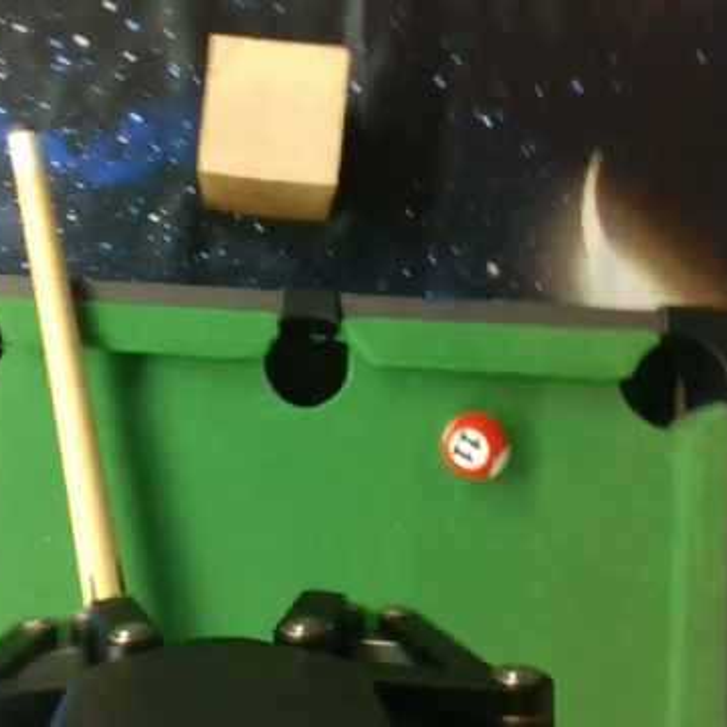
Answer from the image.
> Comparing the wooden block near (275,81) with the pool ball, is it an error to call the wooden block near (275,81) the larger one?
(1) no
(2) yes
1
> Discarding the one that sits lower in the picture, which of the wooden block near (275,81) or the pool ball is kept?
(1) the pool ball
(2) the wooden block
2
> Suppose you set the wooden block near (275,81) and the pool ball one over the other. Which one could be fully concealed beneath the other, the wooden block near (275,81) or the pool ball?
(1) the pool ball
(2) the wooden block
1
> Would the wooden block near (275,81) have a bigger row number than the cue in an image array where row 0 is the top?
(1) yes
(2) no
2
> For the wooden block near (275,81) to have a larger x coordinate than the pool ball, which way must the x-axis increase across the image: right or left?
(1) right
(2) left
2
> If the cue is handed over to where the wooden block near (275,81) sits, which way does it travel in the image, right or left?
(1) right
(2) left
1
